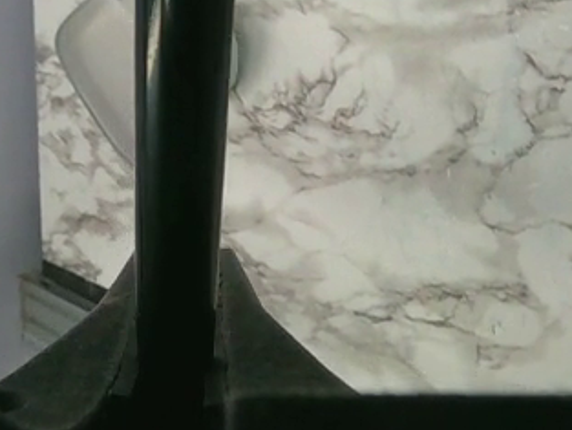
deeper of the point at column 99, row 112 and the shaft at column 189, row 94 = The point at column 99, row 112.
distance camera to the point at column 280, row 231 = 53.8cm.
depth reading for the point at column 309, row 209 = 51.5cm.
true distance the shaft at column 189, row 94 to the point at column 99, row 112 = 55.7cm.
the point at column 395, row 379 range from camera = 49.1cm.
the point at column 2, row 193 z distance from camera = 77.2cm.
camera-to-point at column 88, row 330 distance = 9.7cm.
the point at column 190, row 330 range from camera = 9.8cm.
